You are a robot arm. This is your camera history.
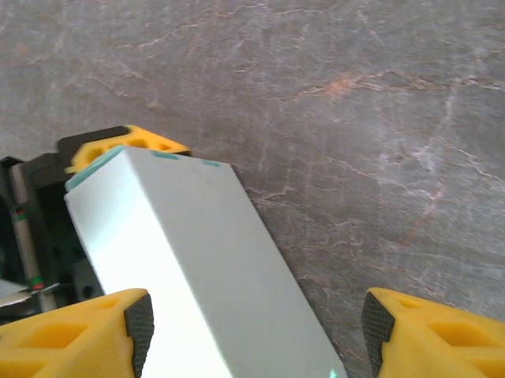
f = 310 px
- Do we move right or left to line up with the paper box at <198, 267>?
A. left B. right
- A.
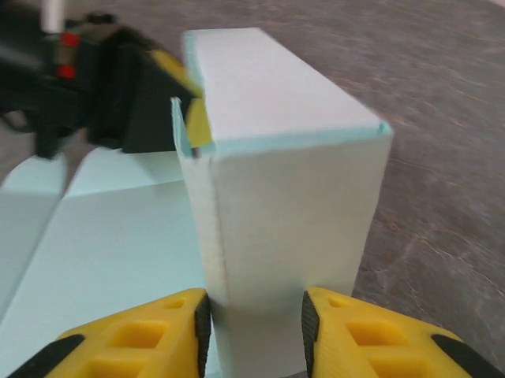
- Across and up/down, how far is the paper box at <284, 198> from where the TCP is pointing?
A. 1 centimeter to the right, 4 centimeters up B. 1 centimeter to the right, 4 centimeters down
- A.
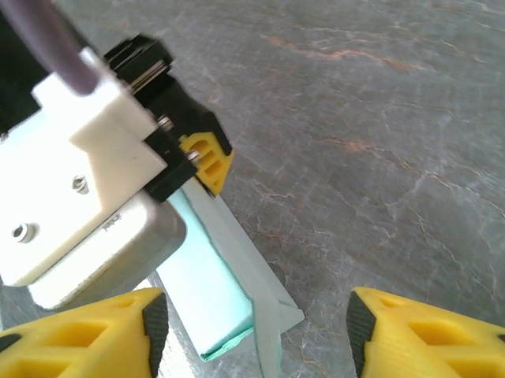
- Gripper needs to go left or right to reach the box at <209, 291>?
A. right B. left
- B.
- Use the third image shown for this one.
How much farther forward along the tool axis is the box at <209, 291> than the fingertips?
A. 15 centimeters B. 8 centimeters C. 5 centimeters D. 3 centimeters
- C.
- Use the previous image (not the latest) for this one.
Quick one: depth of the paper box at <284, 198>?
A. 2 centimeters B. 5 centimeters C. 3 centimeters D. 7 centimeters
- D.
